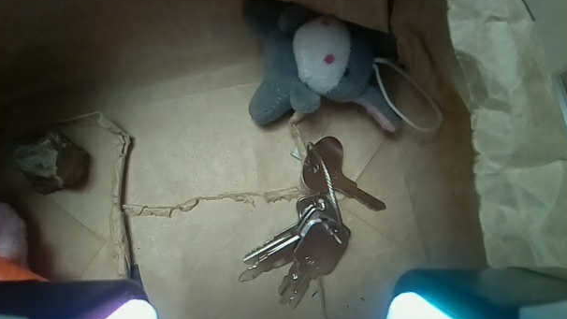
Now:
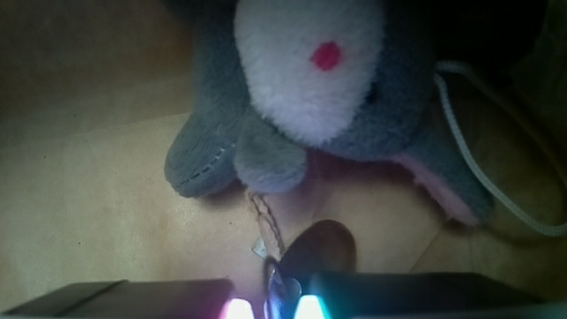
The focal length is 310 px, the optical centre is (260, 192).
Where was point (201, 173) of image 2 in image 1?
[269, 110]
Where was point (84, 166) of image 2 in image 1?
[192, 113]
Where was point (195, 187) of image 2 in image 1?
[265, 117]
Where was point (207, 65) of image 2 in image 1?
[273, 59]
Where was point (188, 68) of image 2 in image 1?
[249, 58]
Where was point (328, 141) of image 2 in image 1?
[329, 91]
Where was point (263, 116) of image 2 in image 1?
[303, 81]
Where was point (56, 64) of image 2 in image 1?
[175, 55]
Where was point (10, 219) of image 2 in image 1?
[148, 145]
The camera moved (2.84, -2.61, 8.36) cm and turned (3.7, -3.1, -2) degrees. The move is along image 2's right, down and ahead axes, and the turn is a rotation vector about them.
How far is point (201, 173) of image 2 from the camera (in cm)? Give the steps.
Match in image 1: (269, 110)
Lens distortion: small
Without the rotation = (269, 110) rotated by (-3.7, 3.1, 2) degrees = (288, 132)
Parallax in x = 288 − 201 = 87 px
Pixels from centre = 288 − 260 = 28 px
Depth = (focal length × move right − pixels from centre × move ahead) / parallax = (310 × 2.84 − 28 × 8.36) / 87 = (880.4 − 234.08) / 87 = 646.32 / 87 = 7.4 cm
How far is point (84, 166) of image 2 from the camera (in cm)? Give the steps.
Match in image 1: (192, 113)
Lens distortion: small
Without the rotation = (192, 113) rotated by (-3.7, 3.1, 2) degrees = (213, 133)
Parallax in x = 213 − 84 = 129 px
Pixels from centre = 213 − 260 = -47 px
Depth = (focal length × move right − pixels from centre × move ahead) / parallax = (310 × 2.84 − (-47) × 8.36) / 129 = (880.4 − (-392.92)) / 129 = 1273.32 / 129 = 9.9 cm
